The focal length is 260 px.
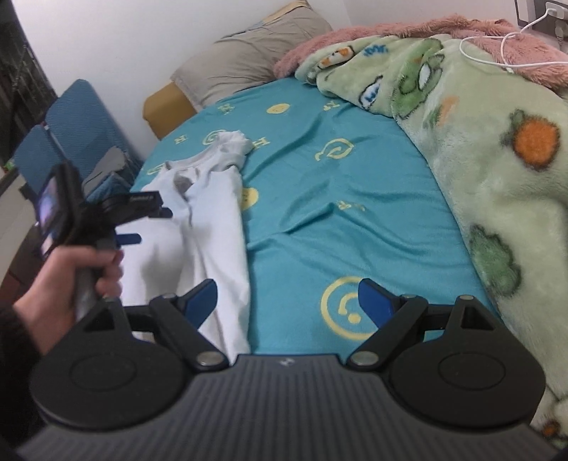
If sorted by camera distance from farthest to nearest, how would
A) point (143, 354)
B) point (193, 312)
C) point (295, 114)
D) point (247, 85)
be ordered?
point (247, 85)
point (295, 114)
point (193, 312)
point (143, 354)

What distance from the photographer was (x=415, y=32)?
0.444 metres

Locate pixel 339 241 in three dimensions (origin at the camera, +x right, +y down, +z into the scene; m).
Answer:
(0.064, 0.027, 0.328)

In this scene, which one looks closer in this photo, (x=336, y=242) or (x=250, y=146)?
(x=336, y=242)

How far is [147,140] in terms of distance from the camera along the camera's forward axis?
1.258m

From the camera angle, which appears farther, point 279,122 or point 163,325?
point 279,122

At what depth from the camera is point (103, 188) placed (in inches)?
36.71

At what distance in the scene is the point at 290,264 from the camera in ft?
1.053

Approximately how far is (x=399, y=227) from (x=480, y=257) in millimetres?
129

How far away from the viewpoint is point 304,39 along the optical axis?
3.015ft

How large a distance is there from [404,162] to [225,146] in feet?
1.161

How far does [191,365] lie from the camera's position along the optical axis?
0.172ft

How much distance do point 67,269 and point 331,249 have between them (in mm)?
294

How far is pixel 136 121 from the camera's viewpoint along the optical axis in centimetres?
117.8

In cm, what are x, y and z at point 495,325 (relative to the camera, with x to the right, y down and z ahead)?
(6.5, 3.3, 5.9)

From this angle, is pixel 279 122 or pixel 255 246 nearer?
pixel 255 246

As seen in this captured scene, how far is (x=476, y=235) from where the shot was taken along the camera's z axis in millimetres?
202

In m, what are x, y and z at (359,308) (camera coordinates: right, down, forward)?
(0.073, 0.092, 0.256)

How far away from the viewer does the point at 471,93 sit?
22.5 cm

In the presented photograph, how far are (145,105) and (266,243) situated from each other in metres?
1.159

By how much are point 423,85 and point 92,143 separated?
5.030 feet

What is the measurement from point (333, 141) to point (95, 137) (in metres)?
1.333

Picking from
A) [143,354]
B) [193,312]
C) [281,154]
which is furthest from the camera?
[281,154]
